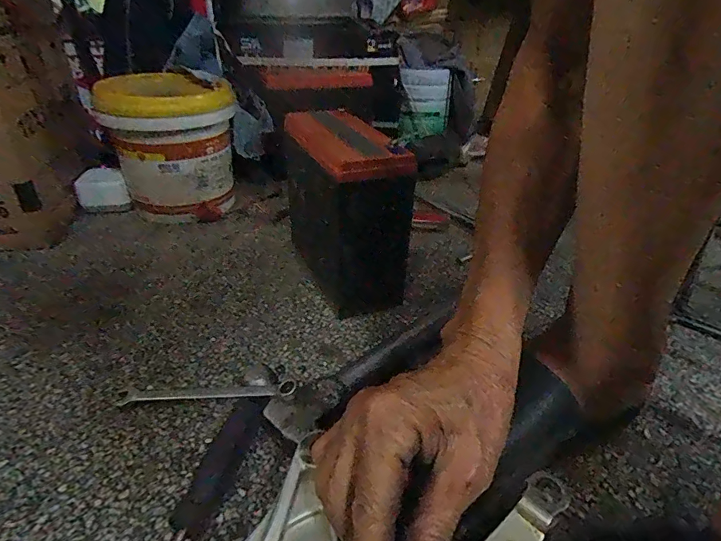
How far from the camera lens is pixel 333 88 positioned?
2.572ft

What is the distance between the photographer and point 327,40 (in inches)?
32.59

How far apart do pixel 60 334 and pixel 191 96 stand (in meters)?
0.339

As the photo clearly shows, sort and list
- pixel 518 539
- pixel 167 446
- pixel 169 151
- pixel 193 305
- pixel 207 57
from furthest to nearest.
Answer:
pixel 207 57, pixel 169 151, pixel 193 305, pixel 167 446, pixel 518 539

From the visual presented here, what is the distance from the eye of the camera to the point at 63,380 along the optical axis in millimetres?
380

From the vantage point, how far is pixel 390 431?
194 mm

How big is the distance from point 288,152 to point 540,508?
647mm

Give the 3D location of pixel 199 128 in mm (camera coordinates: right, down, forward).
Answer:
(-216, -191, 578)

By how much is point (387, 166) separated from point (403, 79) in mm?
178

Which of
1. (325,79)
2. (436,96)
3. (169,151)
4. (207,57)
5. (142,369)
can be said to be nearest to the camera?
(142,369)

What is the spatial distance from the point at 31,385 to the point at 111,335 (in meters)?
0.075

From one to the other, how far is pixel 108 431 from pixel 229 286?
20.5 centimetres

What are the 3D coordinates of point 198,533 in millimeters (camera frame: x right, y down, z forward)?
(-103, 167, 274)

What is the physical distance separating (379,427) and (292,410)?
0.143m

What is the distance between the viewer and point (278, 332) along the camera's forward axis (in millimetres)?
438

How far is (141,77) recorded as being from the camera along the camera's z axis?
2.107 ft

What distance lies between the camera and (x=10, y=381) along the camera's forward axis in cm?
38.0

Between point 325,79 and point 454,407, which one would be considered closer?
point 454,407

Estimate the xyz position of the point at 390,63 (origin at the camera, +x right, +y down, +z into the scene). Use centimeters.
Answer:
(5.8, -40.6, 84.6)

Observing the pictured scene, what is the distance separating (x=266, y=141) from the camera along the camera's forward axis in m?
0.695

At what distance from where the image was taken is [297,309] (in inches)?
18.51

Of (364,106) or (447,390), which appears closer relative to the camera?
(447,390)

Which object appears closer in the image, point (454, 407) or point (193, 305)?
point (454, 407)
